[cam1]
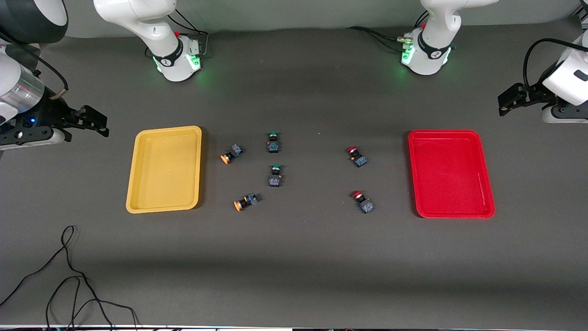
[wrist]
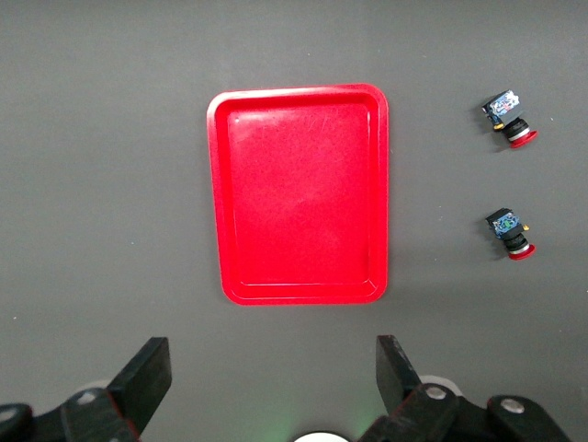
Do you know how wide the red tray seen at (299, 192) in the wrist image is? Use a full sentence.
Width-wise, the red tray seen at (299, 192) in the wrist image comes in at 26.9 cm.
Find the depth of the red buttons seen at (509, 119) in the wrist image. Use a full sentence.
The photo places the red buttons seen at (509, 119) in the wrist image at a depth of 50.2 cm.
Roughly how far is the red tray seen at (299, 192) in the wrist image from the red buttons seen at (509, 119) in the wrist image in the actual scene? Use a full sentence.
The Euclidean distance from the red tray seen at (299, 192) in the wrist image to the red buttons seen at (509, 119) in the wrist image measures 32.1 cm.
